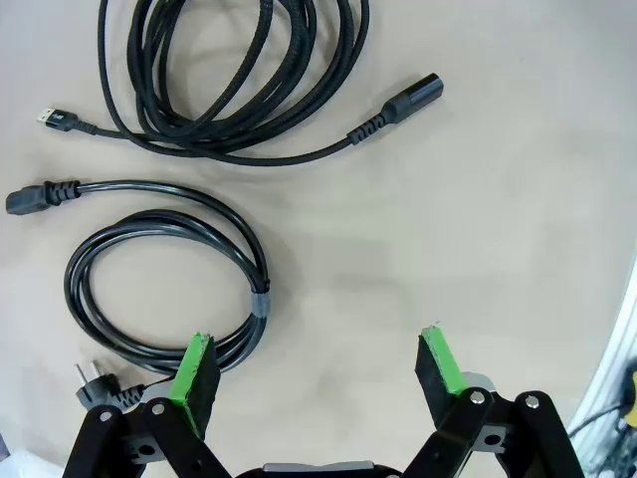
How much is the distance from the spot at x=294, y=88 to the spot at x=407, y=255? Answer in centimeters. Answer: 10.9 cm.
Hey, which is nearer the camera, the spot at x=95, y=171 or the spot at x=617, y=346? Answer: The spot at x=95, y=171.
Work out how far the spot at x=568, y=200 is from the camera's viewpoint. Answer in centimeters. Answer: 18.4 cm.
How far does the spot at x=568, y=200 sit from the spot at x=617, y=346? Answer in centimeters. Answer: 34.4 cm.
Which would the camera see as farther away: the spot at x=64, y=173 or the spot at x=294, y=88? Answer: The spot at x=64, y=173.
